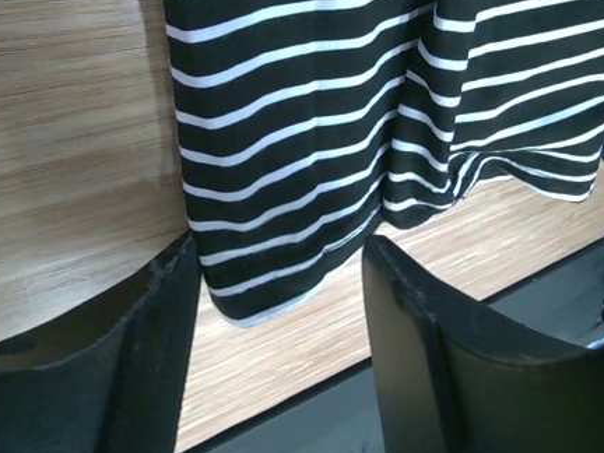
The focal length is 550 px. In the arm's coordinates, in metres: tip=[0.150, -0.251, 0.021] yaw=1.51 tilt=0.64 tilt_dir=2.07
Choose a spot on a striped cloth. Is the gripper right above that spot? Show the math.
Striped cloth: at (411, 17)
Spot straight below the gripper: (284, 240)
Offset right in the picture ≈ 0.040 m
Offset up in the picture ≈ 0.055 m
Picture right, in the arm's axes = (cos(yaw), sin(yaw)) = (cos(1.51), sin(1.51)) = (0.061, 0.998)
Picture up, in the arm's axes = (-sin(yaw), cos(yaw)) = (-0.998, 0.061)
Move = offset right · picture right + offset up · picture up = 0.040 · (0.061, 0.998) + 0.055 · (-0.998, 0.061) = (-0.052, 0.043) m
Target = tip + move = (0.150, -0.251) + (-0.052, 0.043) = (0.098, -0.208) m
Distance to move = √((-0.052)² + 0.043²) = 0.067 m
Lined up (within 0.02 m)? 0.067 ≥ 0.02, so no
